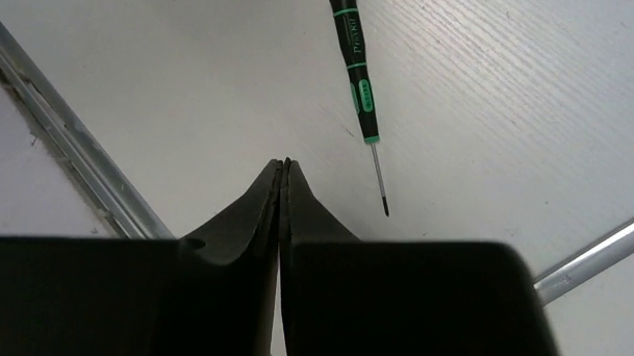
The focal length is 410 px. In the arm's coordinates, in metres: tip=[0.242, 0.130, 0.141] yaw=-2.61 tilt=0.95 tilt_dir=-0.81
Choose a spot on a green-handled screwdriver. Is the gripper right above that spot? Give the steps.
Green-handled screwdriver: at (344, 2)
Spot straight below the gripper: (350, 154)
Gap right in the picture ≈ -0.001 m
Gap up in the picture ≈ 0.097 m
Picture right, in the arm's axes = (cos(yaw), sin(yaw)) = (cos(-2.61), sin(-2.61)) = (-0.862, -0.507)
Picture up, in the arm's axes = (-sin(yaw), cos(yaw)) = (0.507, -0.862)
Move = gap right * picture right + gap up * picture up = -0.001 * (-0.862, -0.507) + 0.097 * (0.507, -0.862) = (0.050, -0.083) m
New position = tip + move = (0.242, 0.130) + (0.050, -0.083) = (0.292, 0.047) m
Length of the move = sqrt(0.050^2 + (-0.083)^2) = 0.097 m
Lined up (within 0.02 m)? 0.097 >= 0.02, so no
